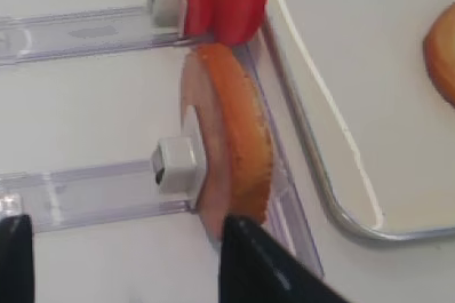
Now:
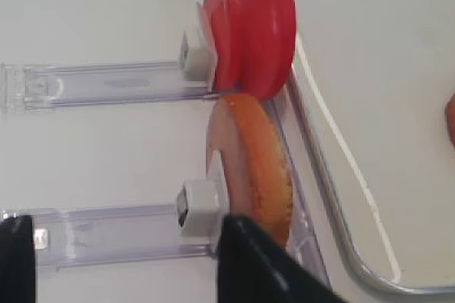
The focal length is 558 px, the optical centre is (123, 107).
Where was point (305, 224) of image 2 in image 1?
[284, 173]
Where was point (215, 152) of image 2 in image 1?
[189, 108]
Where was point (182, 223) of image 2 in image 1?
[159, 181]
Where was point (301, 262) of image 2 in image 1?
[280, 212]
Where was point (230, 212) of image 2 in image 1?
[207, 171]
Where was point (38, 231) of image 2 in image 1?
[8, 197]
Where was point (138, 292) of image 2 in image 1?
[116, 254]
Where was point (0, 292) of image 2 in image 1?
on the gripper
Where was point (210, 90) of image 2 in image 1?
[181, 37]
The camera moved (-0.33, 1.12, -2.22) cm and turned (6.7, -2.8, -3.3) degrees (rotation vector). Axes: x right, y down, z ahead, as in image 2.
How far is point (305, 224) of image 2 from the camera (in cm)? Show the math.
In image 1: (284, 173)
Lens distortion: small
Without the rotation = (284, 173) rotated by (-6.7, 2.8, 3.3) degrees = (312, 252)
Disparity in y = 252 - 224 = 28 px
Pixels from centre = 252 - 107 = 145 px
Depth = (focal length · move down - pixels from centre · move ahead) / disparity = (558 · 1.12 - 145 · (-2.22)) / 28 = (624.96 - (-321.9)) / 28 = 946.86 / 28 = 33.8 cm
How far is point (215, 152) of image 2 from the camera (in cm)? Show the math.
In image 1: (189, 108)
Lens distortion: small
Without the rotation = (189, 108) rotated by (-6.7, 2.8, 3.3) degrees = (215, 178)
Disparity in y = 178 - 152 = 26 px
Pixels from centre = 178 - 107 = 71 px
Depth = (focal length · move down - pixels from centre · move ahead) / disparity = (558 · 1.12 - 71 · (-2.22)) / 26 = (624.96 - (-157.62)) / 26 = 782.58 / 26 = 30.1 cm
